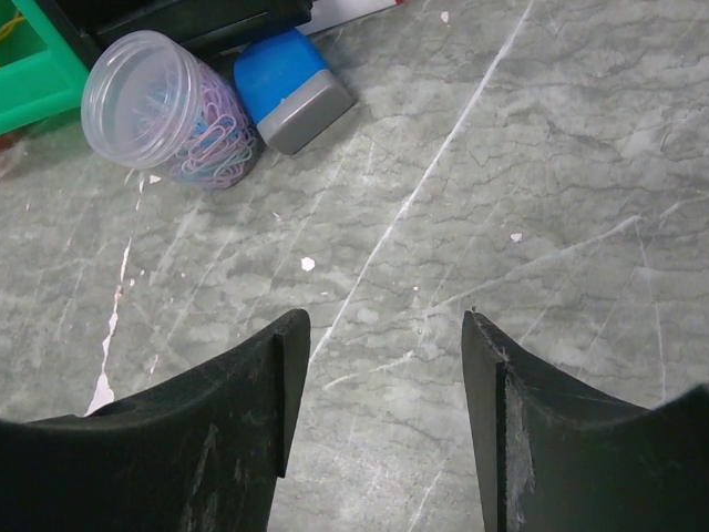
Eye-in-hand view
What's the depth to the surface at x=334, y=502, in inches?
It's about 9 inches away.
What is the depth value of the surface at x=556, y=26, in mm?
It's about 194 millimetres away.
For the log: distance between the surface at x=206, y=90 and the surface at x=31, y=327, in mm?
Approximately 198 millimetres.
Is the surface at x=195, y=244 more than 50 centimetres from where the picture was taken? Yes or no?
no
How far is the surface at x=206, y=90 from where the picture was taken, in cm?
22 centimetres or so.
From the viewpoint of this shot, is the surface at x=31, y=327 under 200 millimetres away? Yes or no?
no
